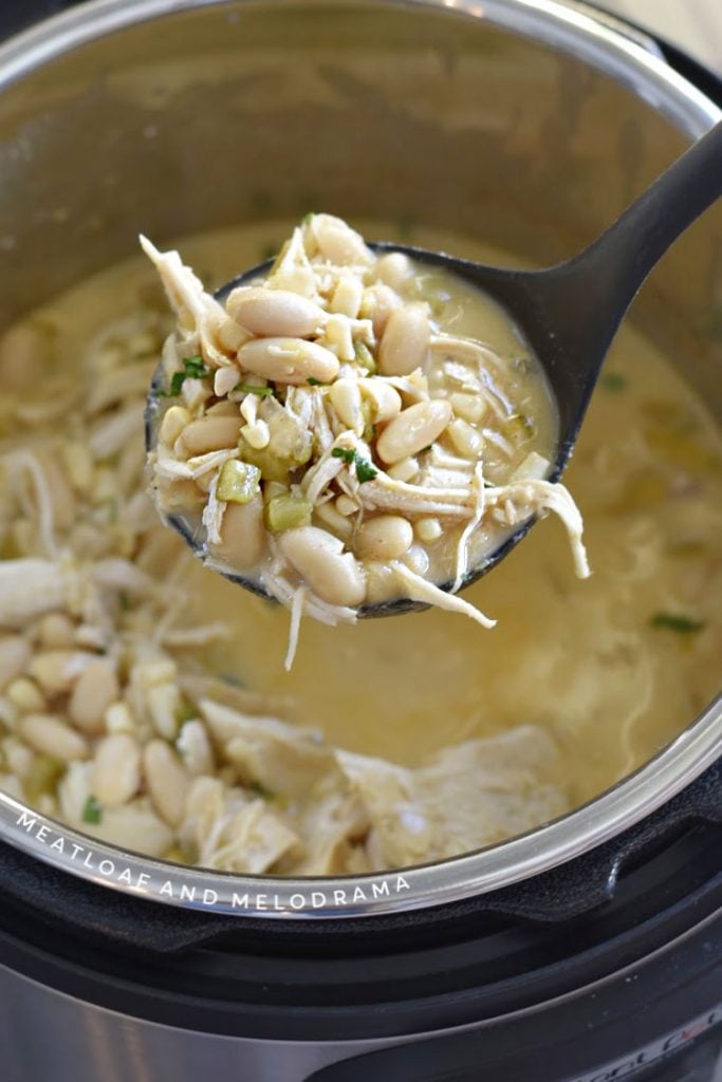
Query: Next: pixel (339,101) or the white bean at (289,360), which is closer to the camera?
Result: the white bean at (289,360)
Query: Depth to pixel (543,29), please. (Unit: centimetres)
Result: 41.4cm
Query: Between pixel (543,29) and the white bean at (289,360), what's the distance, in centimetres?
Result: 12.2cm
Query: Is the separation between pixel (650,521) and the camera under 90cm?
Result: yes
